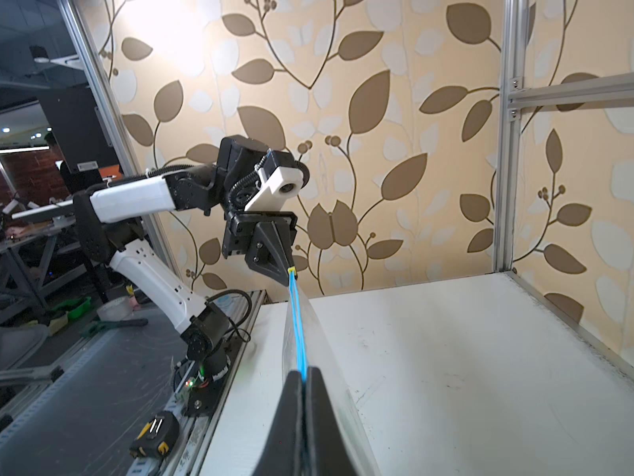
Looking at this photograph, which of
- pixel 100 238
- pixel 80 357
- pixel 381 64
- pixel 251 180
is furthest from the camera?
pixel 80 357

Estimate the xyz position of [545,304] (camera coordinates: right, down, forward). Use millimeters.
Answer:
(522, 143, 642)

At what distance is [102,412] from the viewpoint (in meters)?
0.56

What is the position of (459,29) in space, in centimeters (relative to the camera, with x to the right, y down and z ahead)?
(33.3, -46.0, 63.1)

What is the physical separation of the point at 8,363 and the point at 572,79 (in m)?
1.96

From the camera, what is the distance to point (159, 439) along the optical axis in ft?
1.49

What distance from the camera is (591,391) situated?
0.45 metres

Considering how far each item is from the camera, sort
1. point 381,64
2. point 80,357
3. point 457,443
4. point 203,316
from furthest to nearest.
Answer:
1. point 80,357
2. point 381,64
3. point 203,316
4. point 457,443

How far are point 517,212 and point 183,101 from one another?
945 millimetres

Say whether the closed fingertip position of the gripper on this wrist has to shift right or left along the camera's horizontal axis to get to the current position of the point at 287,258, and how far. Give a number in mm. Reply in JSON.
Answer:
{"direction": "left", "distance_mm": 31}

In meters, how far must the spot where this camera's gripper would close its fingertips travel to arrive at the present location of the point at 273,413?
0.49

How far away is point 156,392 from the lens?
588mm

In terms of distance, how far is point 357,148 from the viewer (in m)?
0.73

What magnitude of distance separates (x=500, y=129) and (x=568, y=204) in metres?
0.24

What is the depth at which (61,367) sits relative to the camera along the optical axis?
2.346 ft

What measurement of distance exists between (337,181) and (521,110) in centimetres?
46.4

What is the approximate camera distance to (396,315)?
68.6cm

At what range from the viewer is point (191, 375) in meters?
0.57

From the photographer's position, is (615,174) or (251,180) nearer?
(251,180)

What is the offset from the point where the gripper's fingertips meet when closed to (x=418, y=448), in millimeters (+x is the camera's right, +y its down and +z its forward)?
(156, 248, 320)

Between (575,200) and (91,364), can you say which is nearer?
(575,200)

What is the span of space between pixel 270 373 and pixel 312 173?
490 mm

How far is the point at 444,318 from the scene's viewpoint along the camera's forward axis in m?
0.65

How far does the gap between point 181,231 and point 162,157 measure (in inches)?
8.76

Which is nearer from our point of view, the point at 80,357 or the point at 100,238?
the point at 100,238

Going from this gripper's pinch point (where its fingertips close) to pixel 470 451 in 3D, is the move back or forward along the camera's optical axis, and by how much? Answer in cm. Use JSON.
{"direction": "forward", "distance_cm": 30.7}

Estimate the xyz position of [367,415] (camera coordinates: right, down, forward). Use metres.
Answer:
(0.085, 0.286, 0.472)
